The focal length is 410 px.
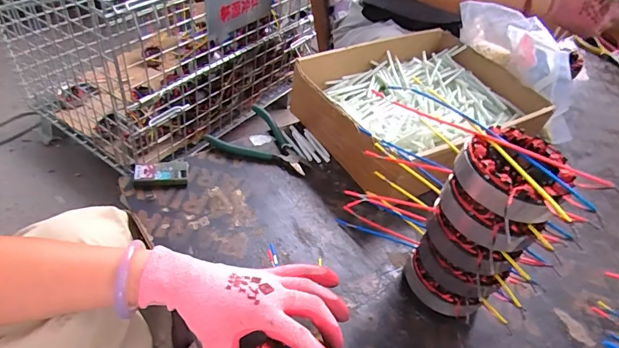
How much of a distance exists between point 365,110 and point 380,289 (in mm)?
275

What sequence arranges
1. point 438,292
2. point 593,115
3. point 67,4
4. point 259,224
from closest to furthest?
point 438,292
point 259,224
point 593,115
point 67,4

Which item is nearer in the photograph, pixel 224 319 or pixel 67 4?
pixel 224 319

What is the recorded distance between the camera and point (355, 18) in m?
1.047

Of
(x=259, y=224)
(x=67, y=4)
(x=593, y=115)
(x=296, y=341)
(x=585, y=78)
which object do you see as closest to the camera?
(x=296, y=341)

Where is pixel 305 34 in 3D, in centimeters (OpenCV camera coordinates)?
(-1.8, -45.4, 136.0)

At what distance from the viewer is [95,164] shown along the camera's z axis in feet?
4.187

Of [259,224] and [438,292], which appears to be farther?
[259,224]

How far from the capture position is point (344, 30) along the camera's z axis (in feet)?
3.517

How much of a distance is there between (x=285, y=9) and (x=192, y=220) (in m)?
0.982

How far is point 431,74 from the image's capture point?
0.704m

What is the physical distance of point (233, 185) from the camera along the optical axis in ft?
1.754

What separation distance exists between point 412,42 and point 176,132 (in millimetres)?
702

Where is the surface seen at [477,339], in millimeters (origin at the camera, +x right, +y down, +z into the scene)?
(172, 172, 437)

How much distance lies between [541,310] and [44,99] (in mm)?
1446

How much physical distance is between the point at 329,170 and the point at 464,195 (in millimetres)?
241

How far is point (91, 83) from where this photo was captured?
128.0cm

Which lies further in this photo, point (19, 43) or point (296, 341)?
point (19, 43)

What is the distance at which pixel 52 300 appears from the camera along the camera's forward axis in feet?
1.086

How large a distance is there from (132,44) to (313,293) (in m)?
1.357

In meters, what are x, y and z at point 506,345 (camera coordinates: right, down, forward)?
(0.202, 0.177, 0.439)

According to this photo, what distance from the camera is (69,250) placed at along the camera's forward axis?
35.2 centimetres

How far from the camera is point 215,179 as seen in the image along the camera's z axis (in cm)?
53.3
